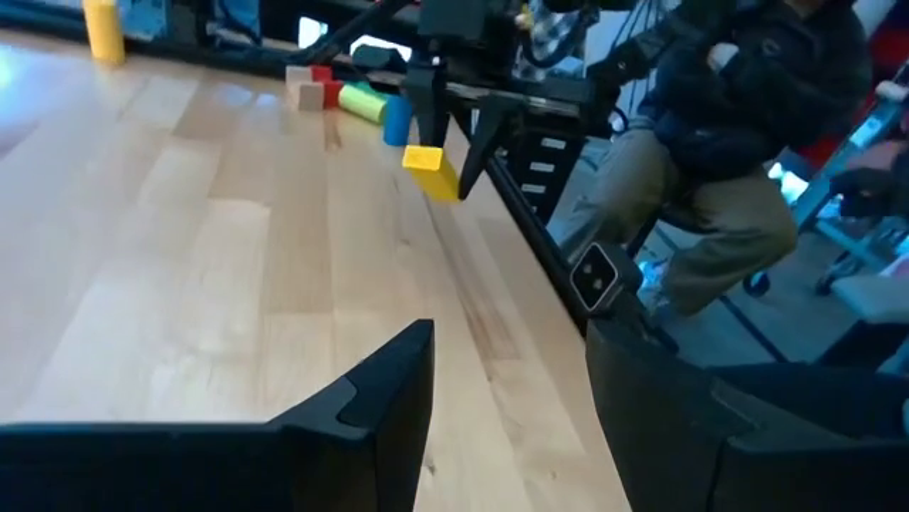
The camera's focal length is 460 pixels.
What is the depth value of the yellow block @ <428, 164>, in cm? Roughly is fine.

30 cm

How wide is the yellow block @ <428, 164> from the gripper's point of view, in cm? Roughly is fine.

3 cm

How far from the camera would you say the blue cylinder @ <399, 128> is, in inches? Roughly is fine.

21 in

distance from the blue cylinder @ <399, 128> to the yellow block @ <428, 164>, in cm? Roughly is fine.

24 cm

